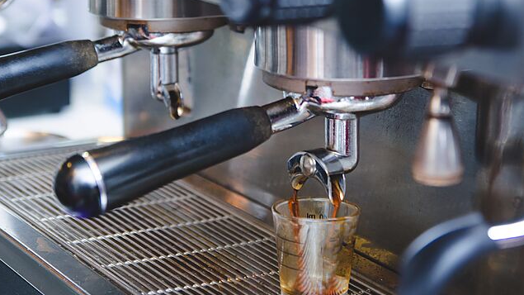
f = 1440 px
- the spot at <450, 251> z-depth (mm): 711
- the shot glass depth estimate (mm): 942
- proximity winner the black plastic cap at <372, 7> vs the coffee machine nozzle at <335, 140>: black plastic cap
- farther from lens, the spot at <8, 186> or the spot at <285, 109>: spot at <8, 186>
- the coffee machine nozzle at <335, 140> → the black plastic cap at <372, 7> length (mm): 276
